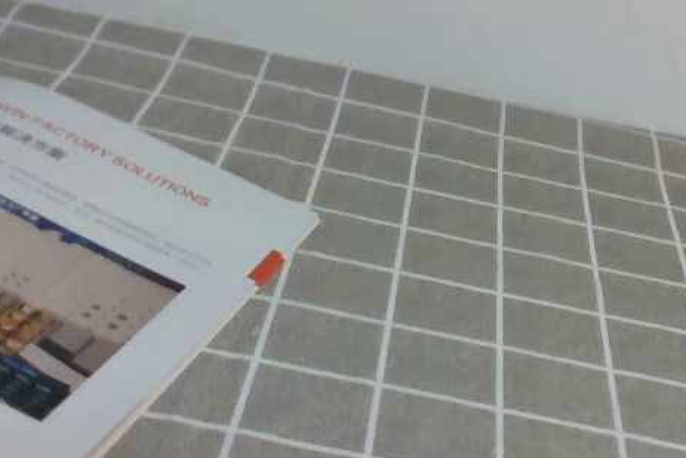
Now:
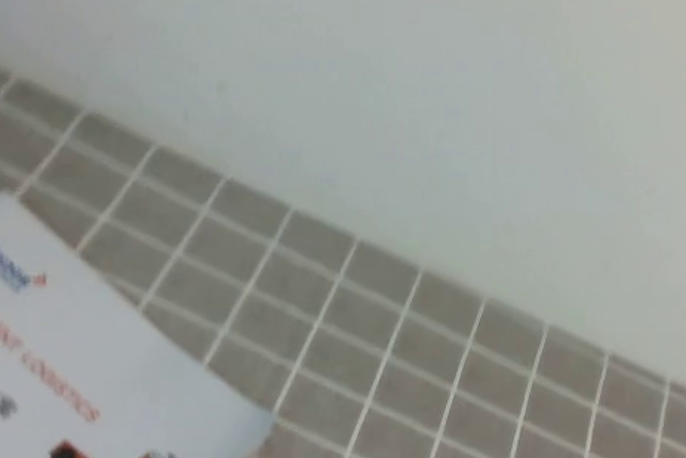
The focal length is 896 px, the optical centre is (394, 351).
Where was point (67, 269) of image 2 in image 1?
[36, 106]
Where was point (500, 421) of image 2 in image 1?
[561, 190]
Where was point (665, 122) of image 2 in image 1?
out of view
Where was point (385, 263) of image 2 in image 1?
[386, 86]
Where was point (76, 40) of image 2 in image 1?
out of view
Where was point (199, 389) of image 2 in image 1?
[215, 187]
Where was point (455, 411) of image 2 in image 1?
[509, 186]
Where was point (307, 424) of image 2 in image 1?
[348, 208]
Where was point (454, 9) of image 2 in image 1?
out of view
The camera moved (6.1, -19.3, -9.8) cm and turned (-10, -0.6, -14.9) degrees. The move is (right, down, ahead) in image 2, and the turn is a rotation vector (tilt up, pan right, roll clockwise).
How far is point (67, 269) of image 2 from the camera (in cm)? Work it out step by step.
In image 1: (36, 106)
Lens distortion: small
Without the rotation = (36, 106) rotated by (10, 0.6, 14.9) degrees = (122, -161)
Shift in y = -161 − 269 = -430 px
Pixels from centre = -161 − 351 = -512 px
Depth = (focal length × move down − pixels from centre × move ahead) ÷ shift = (896 × (-19.3) − (-512) × (-9.8)) ÷ (-430) = (-17292.8 − 5017.6) ÷ (-430) = -22310.4 ÷ (-430) = 51.9 cm
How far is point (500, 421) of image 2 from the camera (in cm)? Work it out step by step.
In image 1: (561, 190)
Lens distortion: small
Without the rotation = (561, 190) rotated by (10, 0.6, 14.9) degrees = (636, 76)
Shift in y = 76 − 421 = -345 px
Pixels from centre = 76 − 351 = -275 px
Depth = (focal length × move down − pixels from centre × move ahead) ÷ shift = (896 × (-19.3) − (-275) × (-9.8)) ÷ (-345) = (-17292.8 − 2695) ÷ (-345) = -19987.8 ÷ (-345) = 57.9 cm
